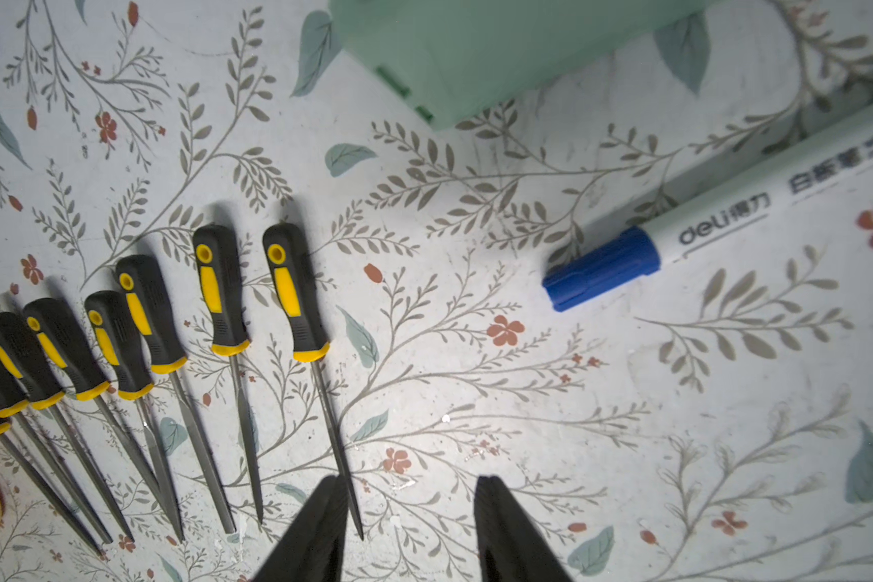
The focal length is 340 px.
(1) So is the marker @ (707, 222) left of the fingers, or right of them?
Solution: right
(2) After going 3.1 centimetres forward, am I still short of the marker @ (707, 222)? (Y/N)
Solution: Y
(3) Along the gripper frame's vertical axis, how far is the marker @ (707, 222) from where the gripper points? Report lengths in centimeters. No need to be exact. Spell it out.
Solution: up: six centimetres
